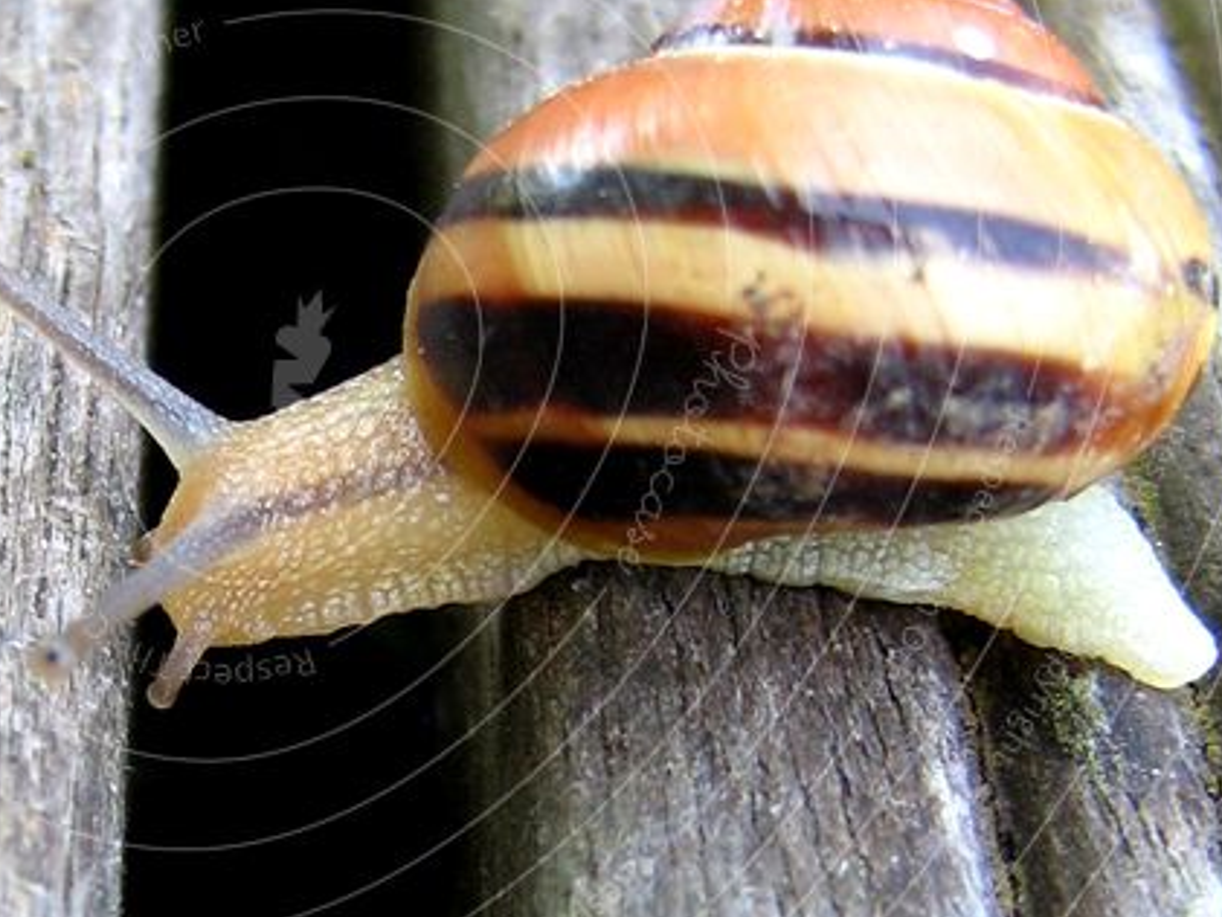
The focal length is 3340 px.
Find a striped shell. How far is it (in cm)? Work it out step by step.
Position in the image: (811, 274)
Edge pixels: (404, 349), (1200, 210)
Span in pixels = √((1200 - 404)² + (349 - 210)²) = 808 px
Real span ≈ 2.1 cm
Depth = focal length × real span / span in pixels = 3340 × 2.1 / 808 = 8.7 cm
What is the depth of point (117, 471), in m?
0.089
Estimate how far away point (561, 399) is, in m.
0.089
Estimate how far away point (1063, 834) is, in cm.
8.2
